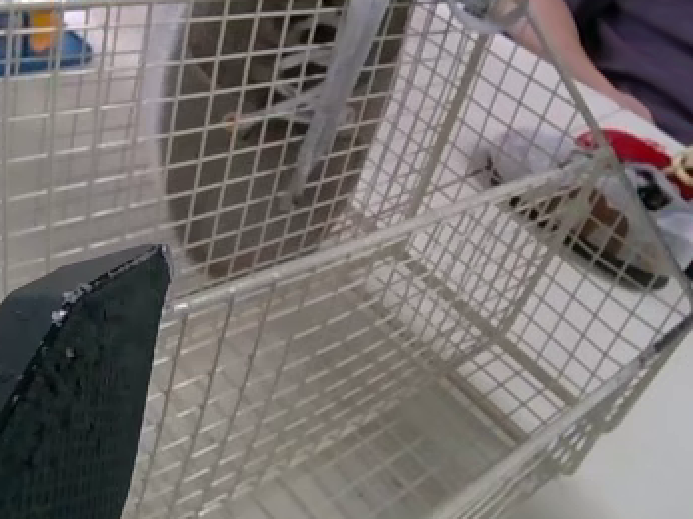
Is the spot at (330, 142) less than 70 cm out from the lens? yes
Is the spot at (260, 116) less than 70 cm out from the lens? yes
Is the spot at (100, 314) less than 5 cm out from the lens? no
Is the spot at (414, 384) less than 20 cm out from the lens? no
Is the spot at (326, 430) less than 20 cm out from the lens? no
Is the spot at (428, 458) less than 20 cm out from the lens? no
